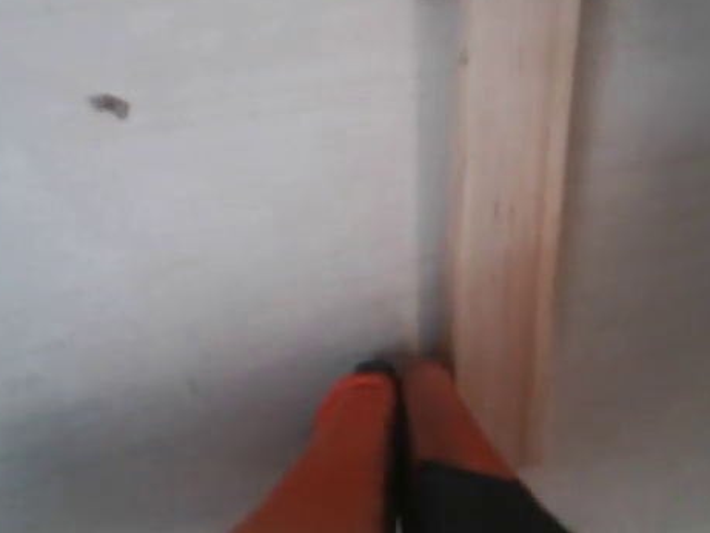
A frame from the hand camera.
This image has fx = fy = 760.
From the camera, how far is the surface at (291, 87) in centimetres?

11.4 centimeters

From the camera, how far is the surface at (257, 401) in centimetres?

12.2 centimeters

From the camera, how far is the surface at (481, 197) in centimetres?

11.1 centimeters

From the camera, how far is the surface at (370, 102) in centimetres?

11.8 centimeters

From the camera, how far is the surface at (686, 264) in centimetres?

14.1 centimeters

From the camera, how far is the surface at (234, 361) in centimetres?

12.0 centimeters

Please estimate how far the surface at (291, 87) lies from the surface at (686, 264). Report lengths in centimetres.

8.1 centimeters

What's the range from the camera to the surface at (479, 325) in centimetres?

11.7 centimeters

